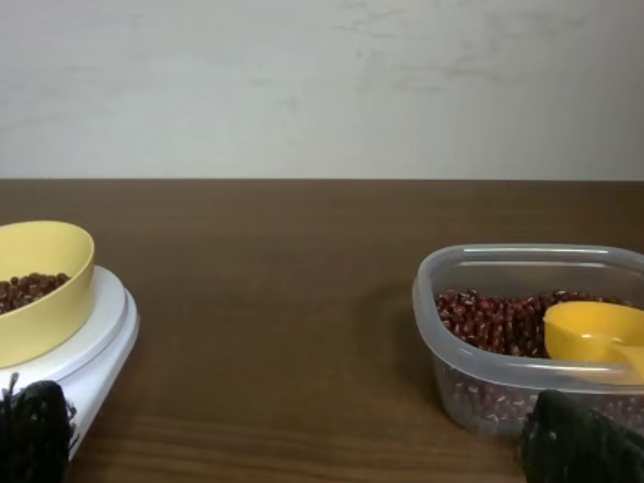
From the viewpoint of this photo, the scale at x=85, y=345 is 12 in away.
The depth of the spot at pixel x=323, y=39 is 21 in.
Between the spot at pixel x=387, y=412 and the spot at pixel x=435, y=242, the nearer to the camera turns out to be the spot at pixel x=387, y=412.
